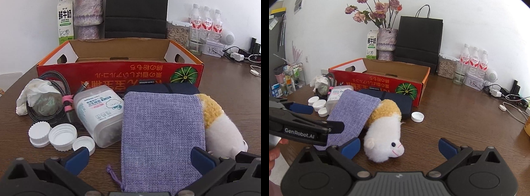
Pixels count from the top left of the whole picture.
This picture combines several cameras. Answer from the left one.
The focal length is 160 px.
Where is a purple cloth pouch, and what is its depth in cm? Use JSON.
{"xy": [161, 136], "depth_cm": 18.0}
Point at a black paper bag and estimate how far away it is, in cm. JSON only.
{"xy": [137, 6], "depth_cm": 55.2}
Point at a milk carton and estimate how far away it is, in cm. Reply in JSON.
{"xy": [65, 21], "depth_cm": 57.3}
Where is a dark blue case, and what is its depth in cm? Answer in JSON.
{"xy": [163, 88], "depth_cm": 26.1}
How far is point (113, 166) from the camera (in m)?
0.18
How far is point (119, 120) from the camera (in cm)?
19.4
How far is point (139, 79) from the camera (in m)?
0.29
